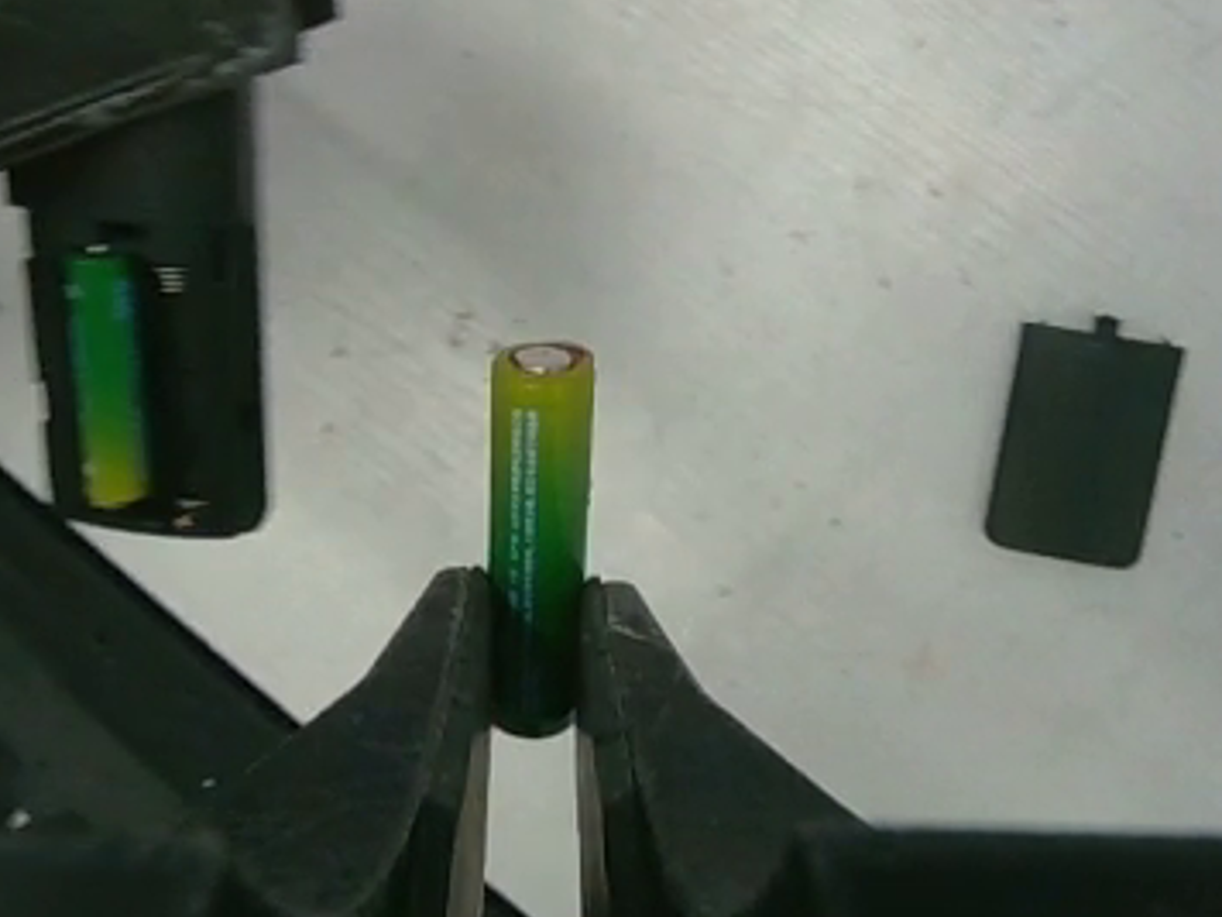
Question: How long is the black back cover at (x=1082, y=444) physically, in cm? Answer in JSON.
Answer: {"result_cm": 5.9}

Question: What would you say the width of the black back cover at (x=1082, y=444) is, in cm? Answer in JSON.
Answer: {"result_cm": 3.8}

